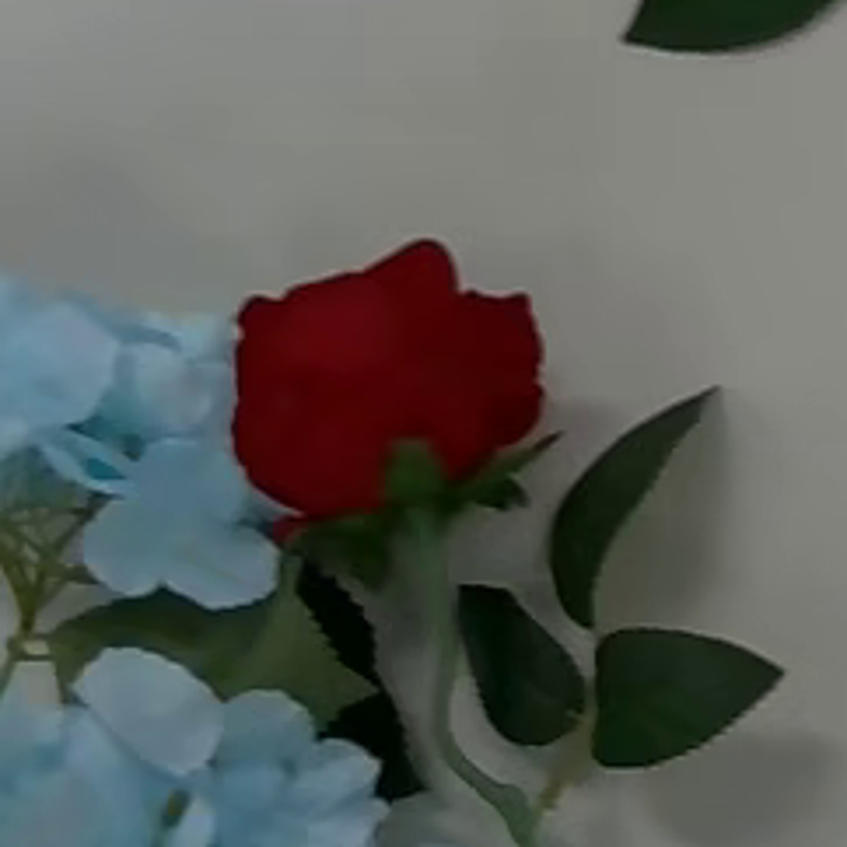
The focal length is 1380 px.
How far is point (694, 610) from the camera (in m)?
0.353
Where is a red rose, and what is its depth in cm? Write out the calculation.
Position in the image: (320, 393)
Endpoints: (236, 429), (535, 329)
Size in the image = √((535 - 236)² + (429 - 329)²) = 315 px
True size ≈ 8.0 cm
Depth = focal length × true size / size in the image = 1380 × 8.0 / 315 = 35.0 cm
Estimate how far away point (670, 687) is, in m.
0.313
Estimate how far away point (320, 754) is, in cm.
34.5
